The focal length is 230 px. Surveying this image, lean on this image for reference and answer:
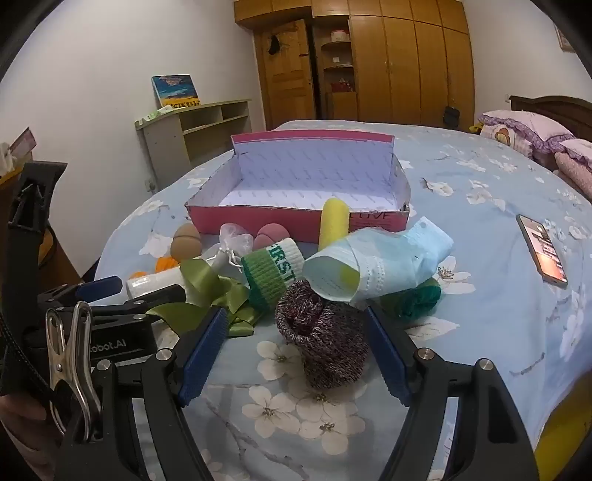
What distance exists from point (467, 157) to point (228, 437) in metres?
0.874

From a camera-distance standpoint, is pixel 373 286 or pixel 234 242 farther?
pixel 234 242

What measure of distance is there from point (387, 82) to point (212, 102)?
2041 millimetres

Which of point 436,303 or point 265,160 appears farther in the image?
point 265,160

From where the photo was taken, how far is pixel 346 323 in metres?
0.136

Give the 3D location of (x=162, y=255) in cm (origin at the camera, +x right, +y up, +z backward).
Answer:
(-18.1, -1.0, -27.2)

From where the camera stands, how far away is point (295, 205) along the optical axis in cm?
32.4

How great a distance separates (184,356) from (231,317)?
0.118 m

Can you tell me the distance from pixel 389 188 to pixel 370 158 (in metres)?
0.058

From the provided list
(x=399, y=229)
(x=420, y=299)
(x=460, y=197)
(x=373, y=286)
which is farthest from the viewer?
(x=460, y=197)

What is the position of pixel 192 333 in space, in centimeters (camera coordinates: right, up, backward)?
(-4.4, -3.6, -8.5)

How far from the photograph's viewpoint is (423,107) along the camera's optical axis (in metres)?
2.099

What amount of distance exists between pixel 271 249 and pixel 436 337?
157mm

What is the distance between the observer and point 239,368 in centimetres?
14.7

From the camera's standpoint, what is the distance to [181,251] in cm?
23.9

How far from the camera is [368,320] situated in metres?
0.099

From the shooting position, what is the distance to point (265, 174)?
40.2 cm

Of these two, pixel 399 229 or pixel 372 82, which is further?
pixel 372 82

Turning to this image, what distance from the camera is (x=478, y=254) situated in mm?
205

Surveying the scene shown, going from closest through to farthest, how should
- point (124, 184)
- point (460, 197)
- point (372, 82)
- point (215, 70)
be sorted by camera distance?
point (460, 197) → point (124, 184) → point (215, 70) → point (372, 82)

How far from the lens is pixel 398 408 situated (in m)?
0.112

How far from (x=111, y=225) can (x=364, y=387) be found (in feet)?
5.235

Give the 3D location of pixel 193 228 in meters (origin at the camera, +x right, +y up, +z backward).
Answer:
(-0.126, 0.024, -0.260)
